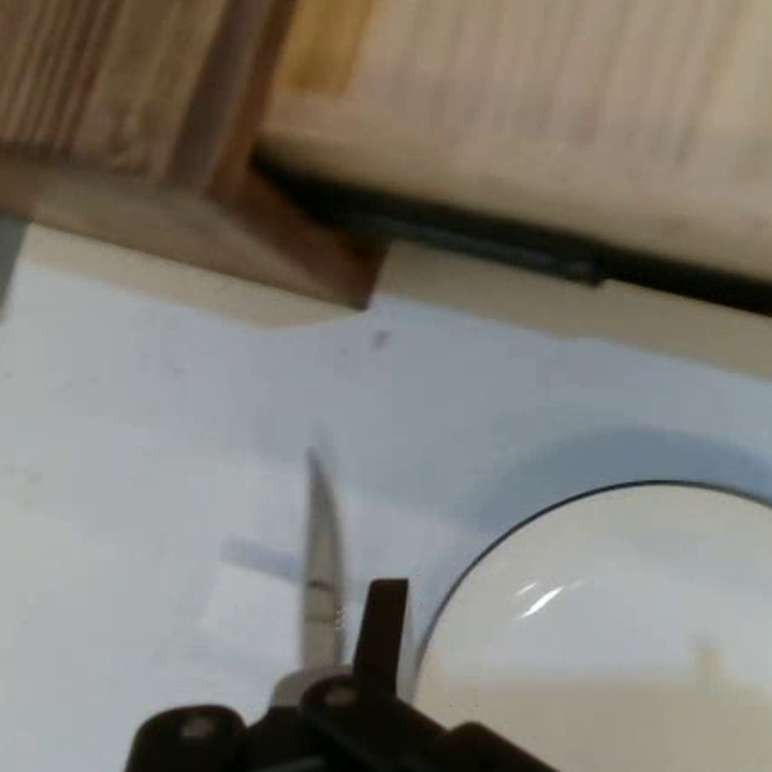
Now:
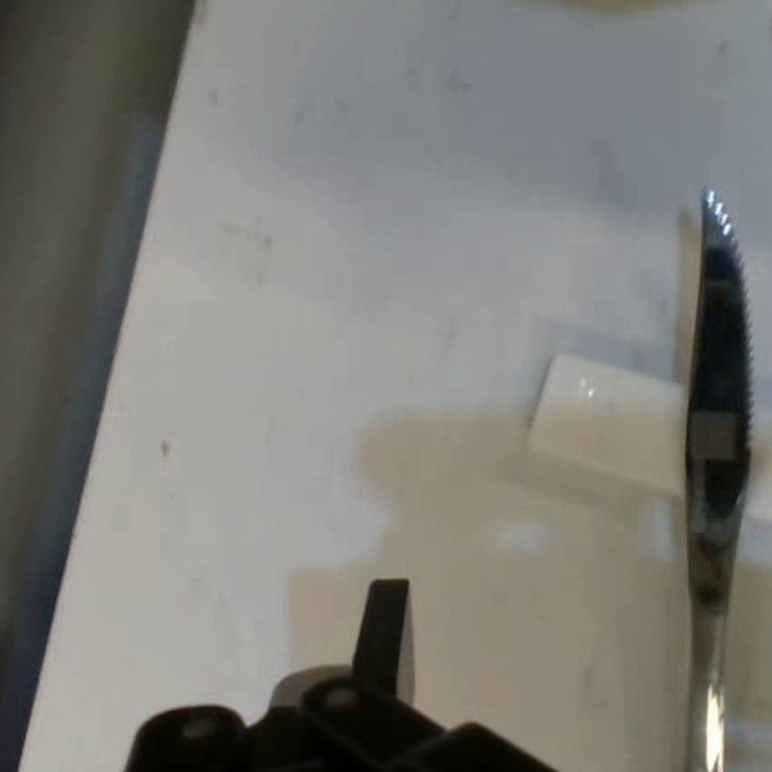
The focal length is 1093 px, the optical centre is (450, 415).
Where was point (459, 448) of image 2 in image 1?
[155, 634]
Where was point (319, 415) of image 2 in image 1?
[58, 609]
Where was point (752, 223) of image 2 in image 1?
[361, 469]
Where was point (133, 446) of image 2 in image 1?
out of view
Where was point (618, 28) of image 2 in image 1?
[280, 335]
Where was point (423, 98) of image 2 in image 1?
[150, 378]
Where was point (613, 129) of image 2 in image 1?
[273, 403]
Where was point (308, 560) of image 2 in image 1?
[40, 725]
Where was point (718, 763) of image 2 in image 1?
out of view
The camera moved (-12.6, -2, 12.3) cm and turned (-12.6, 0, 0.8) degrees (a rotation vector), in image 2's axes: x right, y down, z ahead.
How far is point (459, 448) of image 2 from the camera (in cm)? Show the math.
In image 1: (155, 634)
Lens distortion: small
Without the rotation = (155, 634) rotated by (12.6, 0, -0.8) degrees = (162, 395)
Disparity in x = 162 − 459 = -297 px
Pixels from centre = 162 − 450 = -288 px
Depth = (focal length × move right − pixels from centre × move ahead) / disparity = (1093 × (-12.6) − (-288) × 12.3) / (-297) = (-13771.8 − (-3542.4)) / (-297) = -10229.4 / (-297) = 34.4 cm
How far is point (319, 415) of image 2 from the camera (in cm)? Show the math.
In image 1: (58, 609)
Lens distortion: small
Without the rotation = (58, 609) rotated by (12.6, 0, -0.8) degrees = (65, 372)
Disparity in x = 65 − 319 = -254 px
Pixels from centre = 65 − 450 = -385 px
Depth = (focal length × move right − pixels from centre × move ahead) / disparity = (1093 × (-12.6) − (-385) × 12.3) / (-254) = (-13771.8 − (-4735.5)) / (-254) = -9036.3 / (-254) = 35.6 cm
